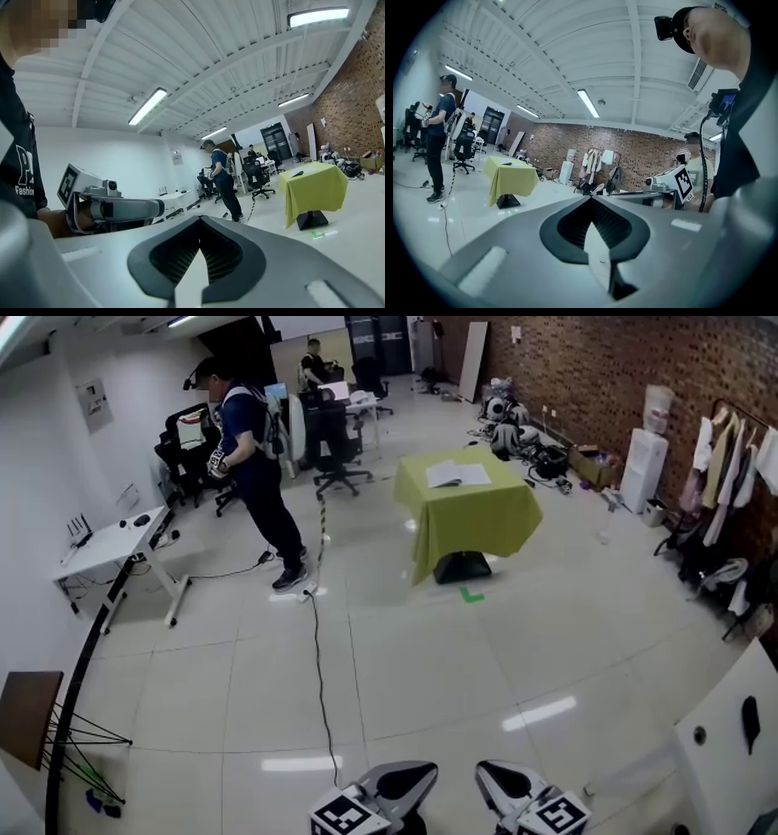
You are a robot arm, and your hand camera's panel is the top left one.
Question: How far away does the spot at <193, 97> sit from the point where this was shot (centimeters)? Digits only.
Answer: 276.6

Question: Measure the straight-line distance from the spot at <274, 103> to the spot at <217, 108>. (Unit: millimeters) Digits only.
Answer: 2518

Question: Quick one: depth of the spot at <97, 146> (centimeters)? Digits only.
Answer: 235.4

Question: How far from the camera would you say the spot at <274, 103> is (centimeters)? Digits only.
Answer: 372.2

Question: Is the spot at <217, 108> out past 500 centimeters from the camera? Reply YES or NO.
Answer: NO.

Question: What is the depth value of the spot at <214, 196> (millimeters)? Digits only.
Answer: 4161

